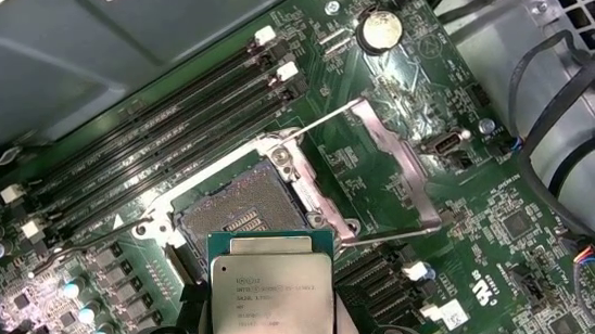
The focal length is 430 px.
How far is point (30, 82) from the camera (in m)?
0.150
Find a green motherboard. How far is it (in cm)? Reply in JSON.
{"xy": [494, 259], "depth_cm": 22.1}
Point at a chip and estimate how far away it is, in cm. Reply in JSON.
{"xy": [519, 223], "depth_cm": 22.0}
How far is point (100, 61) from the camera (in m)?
0.166
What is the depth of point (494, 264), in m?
0.221
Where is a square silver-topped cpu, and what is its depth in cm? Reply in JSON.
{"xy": [273, 299], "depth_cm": 14.5}
